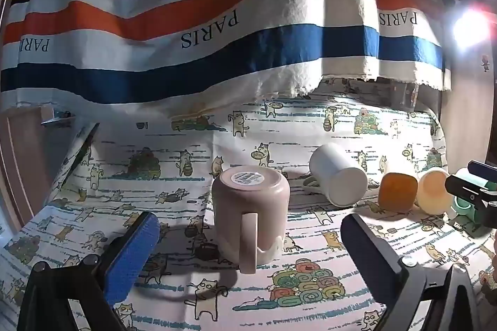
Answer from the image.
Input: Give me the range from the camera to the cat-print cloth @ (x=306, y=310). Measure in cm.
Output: around 15.3 cm
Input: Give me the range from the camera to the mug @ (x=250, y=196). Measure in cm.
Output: around 19.4 cm
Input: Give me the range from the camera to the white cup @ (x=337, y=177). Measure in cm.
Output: around 30.6 cm
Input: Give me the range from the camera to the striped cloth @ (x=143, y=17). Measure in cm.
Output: around 33.5 cm
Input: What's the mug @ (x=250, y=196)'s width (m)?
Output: around 0.075 m
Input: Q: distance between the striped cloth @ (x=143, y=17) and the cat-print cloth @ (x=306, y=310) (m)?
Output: around 0.525 m
